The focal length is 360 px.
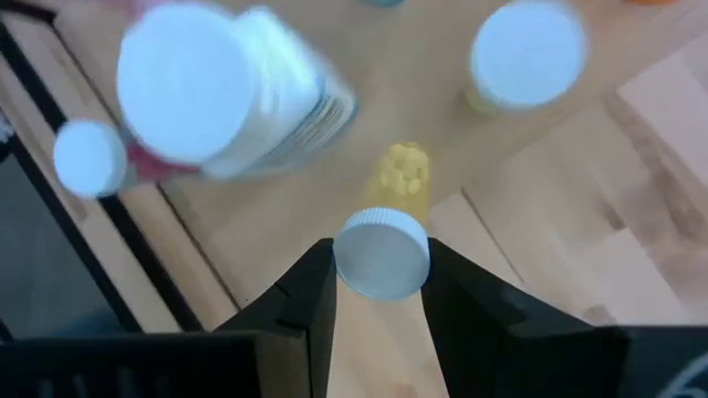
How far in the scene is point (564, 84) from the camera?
87 millimetres

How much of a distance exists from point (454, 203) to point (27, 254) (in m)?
0.494

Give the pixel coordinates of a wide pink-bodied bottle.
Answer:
[162,165]

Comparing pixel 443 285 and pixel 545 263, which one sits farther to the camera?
pixel 545 263

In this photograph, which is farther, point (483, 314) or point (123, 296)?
point (123, 296)

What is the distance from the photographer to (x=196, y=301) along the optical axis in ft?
1.208

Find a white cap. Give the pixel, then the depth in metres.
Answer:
(381, 254), 0.091 metres

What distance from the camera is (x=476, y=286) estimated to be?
7.4cm

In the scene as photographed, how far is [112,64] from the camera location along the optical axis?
0.612 ft

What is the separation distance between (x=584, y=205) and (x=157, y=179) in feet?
0.941

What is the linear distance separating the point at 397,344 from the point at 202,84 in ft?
0.963

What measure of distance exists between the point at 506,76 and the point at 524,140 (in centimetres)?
6.5

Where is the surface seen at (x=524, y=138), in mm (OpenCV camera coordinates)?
(71, -23, 146)

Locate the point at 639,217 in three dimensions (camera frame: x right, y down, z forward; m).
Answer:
(0.215, 0.016, 0.263)

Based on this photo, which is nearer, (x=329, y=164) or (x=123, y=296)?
(x=329, y=164)

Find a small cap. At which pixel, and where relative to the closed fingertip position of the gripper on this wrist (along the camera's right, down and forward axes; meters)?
[90,157], offset (-0.102, -0.032, 0.016)

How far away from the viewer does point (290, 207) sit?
174 millimetres

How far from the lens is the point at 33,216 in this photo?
41.3 centimetres

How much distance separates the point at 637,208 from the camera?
26.3 centimetres

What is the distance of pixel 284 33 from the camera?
0.107 m
